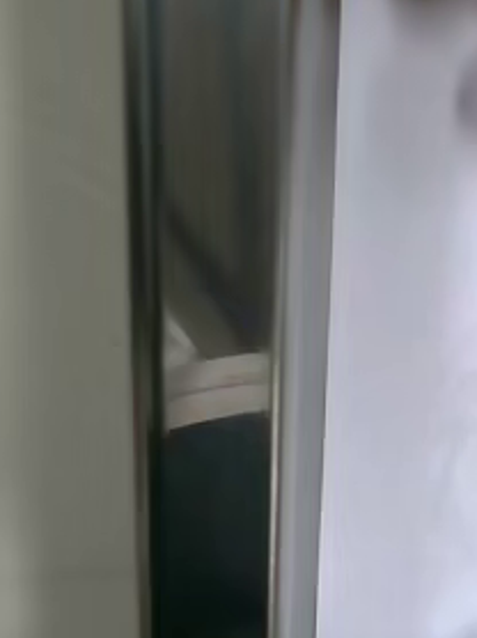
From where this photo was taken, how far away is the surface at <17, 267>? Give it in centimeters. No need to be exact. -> 11
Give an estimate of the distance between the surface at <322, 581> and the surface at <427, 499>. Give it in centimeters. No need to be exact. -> 2
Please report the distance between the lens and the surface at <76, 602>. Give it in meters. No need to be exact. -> 0.13
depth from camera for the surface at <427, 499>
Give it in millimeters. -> 130
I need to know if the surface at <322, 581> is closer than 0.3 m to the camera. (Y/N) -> Y
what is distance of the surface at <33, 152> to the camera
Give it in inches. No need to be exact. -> 4
